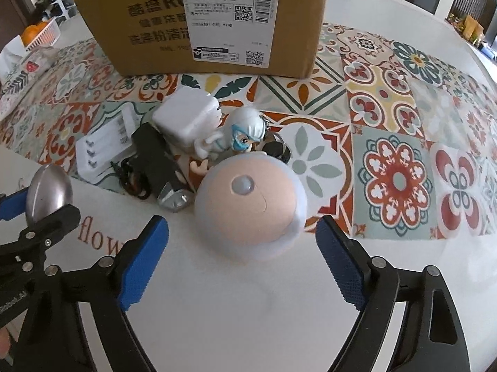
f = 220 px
**distance camera the patterned cloth at <403, 147>
(in inches) Reply in plain English.**
6.2 in.

**What is the direct line distance between the cardboard box at <132, 47> and the patterned cloth at <403, 147> in inches? Reply in plain English.**
11.4 in or so.

**What gripper opening do I need for the pink round mouse at <250, 200> in inches? Reply in plain English.**
Close to 2.6 in.

**distance camera the pink round mouse at <250, 200>
(in inches) Reply in plain English.**
Approximately 4.7 in.

